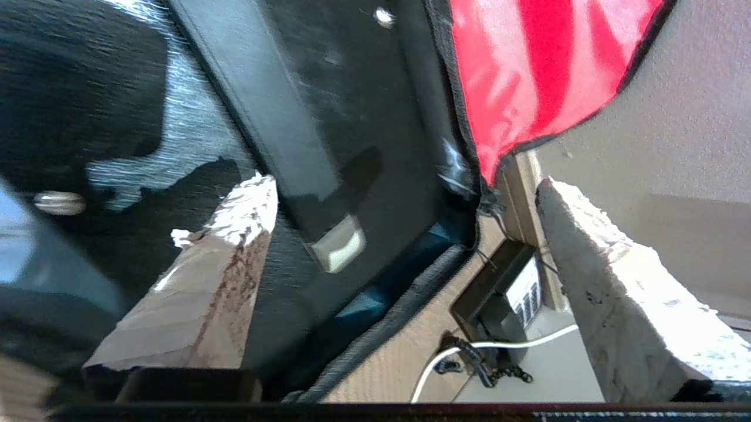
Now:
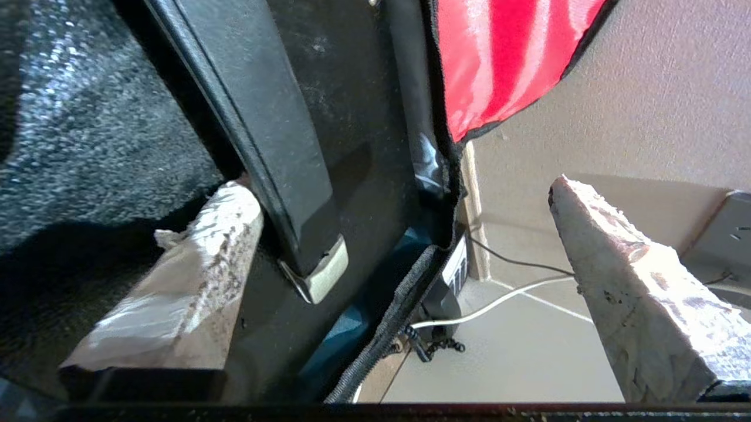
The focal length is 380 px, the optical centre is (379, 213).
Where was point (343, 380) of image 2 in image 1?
[351, 349]
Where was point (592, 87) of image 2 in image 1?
[656, 100]
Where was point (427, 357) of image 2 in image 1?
[490, 383]
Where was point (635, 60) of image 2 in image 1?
[699, 69]
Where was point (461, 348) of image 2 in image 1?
[528, 379]
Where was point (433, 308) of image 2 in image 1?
[494, 329]
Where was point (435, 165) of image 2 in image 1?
[458, 167]
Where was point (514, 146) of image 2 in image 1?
[580, 163]
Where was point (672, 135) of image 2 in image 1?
out of view
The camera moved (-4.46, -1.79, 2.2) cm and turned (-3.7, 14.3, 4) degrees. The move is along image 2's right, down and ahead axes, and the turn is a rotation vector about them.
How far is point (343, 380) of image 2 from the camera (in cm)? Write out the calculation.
Same point in image 1: (351, 349)
Lens distortion: small
Without the rotation = (351, 349) rotated by (3.7, -14.3, -4) degrees = (263, 333)
Disparity in x = 263 - 343 = -80 px
Pixels from centre = 263 - 379 = -116 px
Depth = (focal length × move right - pixels from centre × move ahead) / disparity = (380 × (-4.46) - (-116) × 2.2) / (-80) = (-1694.8 - (-255.2)) / (-80) = -1439.6 / (-80) = 18.0 cm
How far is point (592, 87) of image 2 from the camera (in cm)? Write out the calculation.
Same point in image 1: (656, 100)
Lens distortion: small
Without the rotation = (656, 100) rotated by (3.7, -14.3, -4) degrees = (527, 75)
Disparity in x = 527 - 592 = -65 px
Pixels from centre = 527 - 379 = 148 px
Depth = (focal length × move right - pixels from centre × move ahead) / disparity = (380 × (-4.46) - 148 × 2.2) / (-65) = (-1694.8 - 325.6) / (-65) = -2020.4 / (-65) = 31.1 cm
